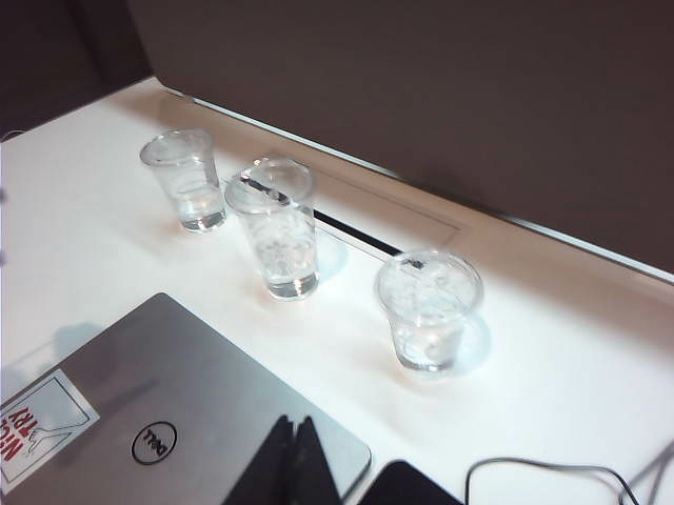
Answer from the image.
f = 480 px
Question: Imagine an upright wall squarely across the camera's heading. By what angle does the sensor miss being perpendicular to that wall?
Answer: 48°

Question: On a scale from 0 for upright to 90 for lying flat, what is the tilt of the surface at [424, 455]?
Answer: 90°

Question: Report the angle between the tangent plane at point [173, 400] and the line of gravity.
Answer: 90°

